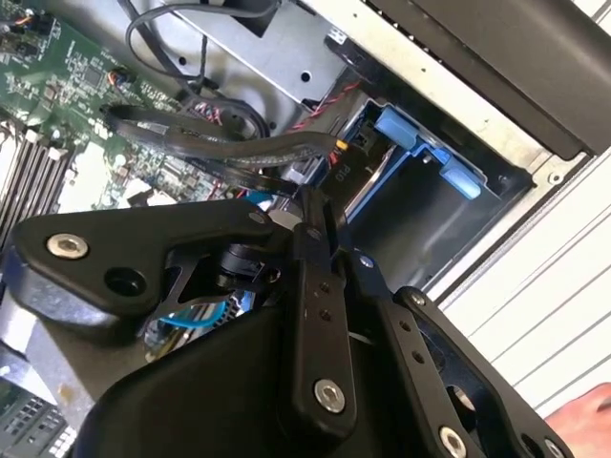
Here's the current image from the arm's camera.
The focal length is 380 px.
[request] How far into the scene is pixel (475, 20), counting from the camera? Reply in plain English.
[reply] In this image, the depth of pixel (475, 20) is roughly 4.6in.
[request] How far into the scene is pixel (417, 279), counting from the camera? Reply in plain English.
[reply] In this image, the depth of pixel (417, 279) is roughly 7.0in.
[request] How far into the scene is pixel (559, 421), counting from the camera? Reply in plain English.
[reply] In this image, the depth of pixel (559, 421) is roughly 19.6in.
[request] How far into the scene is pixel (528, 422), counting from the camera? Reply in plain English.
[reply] In this image, the depth of pixel (528, 422) is roughly 3.3in.
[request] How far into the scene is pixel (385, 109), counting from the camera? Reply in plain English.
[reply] In this image, the depth of pixel (385, 109) is roughly 5.6in.
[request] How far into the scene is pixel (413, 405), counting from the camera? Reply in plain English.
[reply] In this image, the depth of pixel (413, 405) is roughly 2.8in.
